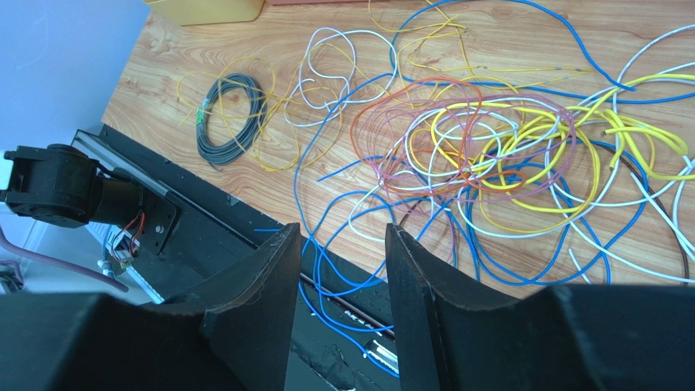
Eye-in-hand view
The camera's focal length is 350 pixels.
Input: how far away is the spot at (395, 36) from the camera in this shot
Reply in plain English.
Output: Approximately 359 mm.
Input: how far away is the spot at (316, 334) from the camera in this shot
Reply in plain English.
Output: Approximately 325 mm.
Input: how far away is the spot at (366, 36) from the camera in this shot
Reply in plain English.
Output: Approximately 379 mm.
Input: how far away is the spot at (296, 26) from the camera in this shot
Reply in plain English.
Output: Approximately 440 mm.
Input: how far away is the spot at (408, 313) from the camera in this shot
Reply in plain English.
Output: Approximately 92 mm.
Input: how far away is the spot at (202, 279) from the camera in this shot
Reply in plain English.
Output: Approximately 416 mm.
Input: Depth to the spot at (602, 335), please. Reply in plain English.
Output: 31 mm, roughly.
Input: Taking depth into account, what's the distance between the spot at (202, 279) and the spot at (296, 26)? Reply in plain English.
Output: About 333 mm apart.
